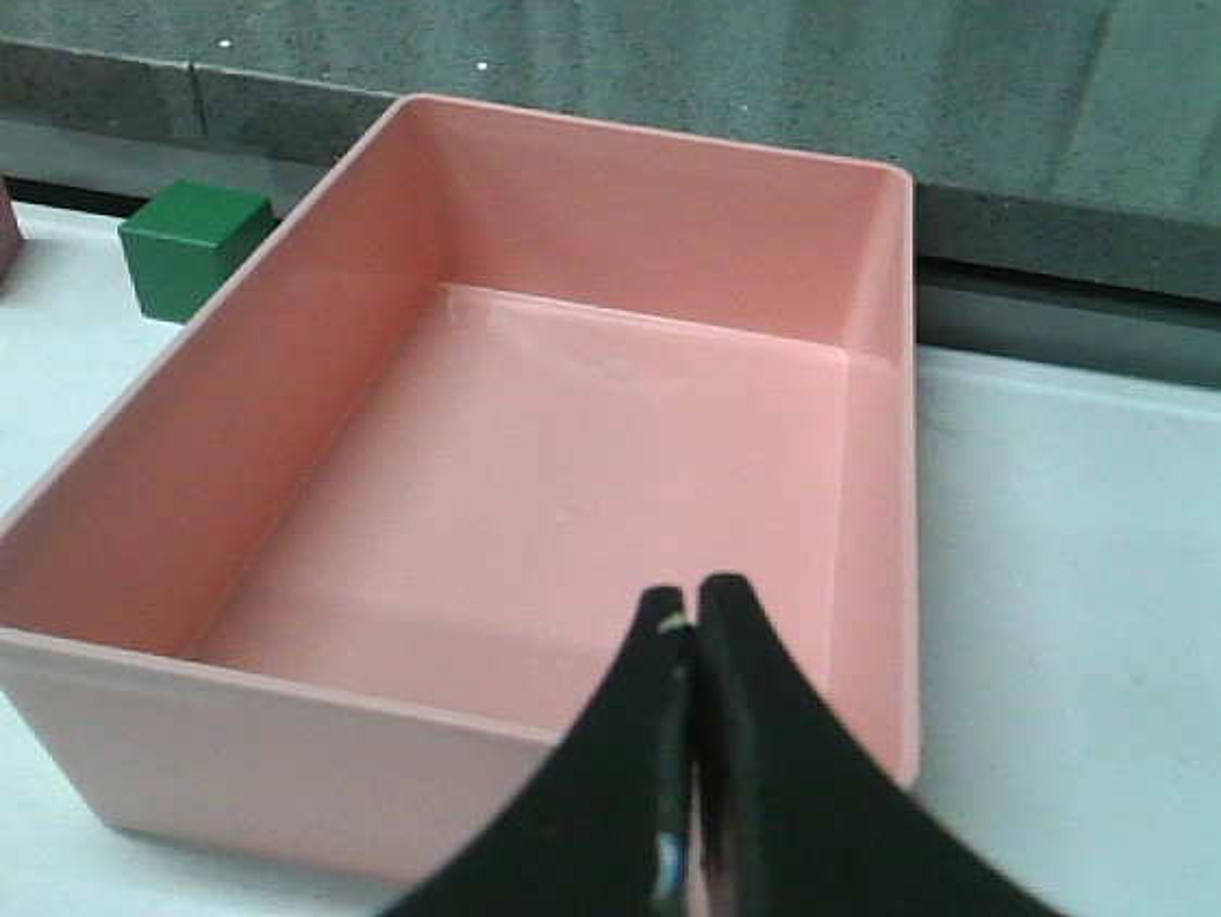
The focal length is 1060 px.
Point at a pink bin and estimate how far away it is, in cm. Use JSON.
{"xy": [548, 363], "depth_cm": 50.9}
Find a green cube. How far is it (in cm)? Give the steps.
Location: (185, 242)
Edges: (134, 292), (236, 190)
Span in the image = √((236 - 134)² + (292 - 190)²) = 144 px
Actual span ≈ 6.7 cm
Depth = focal length × actual span / span in the image = 1060 × 6.7 / 144 = 49.3 cm
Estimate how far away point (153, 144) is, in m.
0.56
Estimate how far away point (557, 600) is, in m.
0.40
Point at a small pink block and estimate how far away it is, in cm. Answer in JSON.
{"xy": [7, 211], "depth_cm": 53.7}
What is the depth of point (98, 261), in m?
0.55
